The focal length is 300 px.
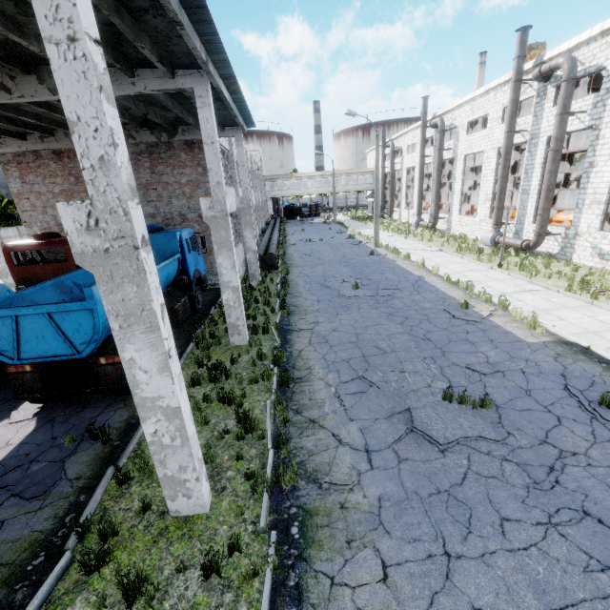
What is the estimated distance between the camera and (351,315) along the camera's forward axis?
12.3 metres

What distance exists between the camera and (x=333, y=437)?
20.7ft

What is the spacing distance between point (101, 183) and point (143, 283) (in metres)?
1.14

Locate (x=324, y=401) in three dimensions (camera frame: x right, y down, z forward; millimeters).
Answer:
(475, 2352, 7414)

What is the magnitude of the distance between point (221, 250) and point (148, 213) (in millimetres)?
9380

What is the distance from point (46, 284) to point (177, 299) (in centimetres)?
361

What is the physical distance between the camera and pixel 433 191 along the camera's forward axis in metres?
32.9

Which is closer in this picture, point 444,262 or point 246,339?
point 246,339

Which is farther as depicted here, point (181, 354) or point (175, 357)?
point (181, 354)

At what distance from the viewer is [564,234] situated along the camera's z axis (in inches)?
701

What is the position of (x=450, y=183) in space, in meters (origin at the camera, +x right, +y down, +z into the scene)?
(23.78, -19.88, 49.91)

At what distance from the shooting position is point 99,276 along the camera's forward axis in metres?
3.59

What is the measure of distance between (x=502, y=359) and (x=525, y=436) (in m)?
3.02

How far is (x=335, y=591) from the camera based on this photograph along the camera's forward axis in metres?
3.89

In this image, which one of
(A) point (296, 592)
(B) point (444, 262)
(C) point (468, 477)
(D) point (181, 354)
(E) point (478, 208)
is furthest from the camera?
(E) point (478, 208)

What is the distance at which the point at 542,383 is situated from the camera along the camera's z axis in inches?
293

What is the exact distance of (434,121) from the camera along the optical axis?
28922 mm

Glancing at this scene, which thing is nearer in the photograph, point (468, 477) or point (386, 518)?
point (386, 518)

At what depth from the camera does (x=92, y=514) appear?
5.11m

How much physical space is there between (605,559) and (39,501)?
28.7 ft

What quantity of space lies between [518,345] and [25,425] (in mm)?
13476

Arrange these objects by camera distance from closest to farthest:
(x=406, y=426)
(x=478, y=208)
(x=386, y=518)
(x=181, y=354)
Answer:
(x=386, y=518) < (x=406, y=426) < (x=181, y=354) < (x=478, y=208)

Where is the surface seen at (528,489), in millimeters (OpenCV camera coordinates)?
(3638, 3002, 4965)
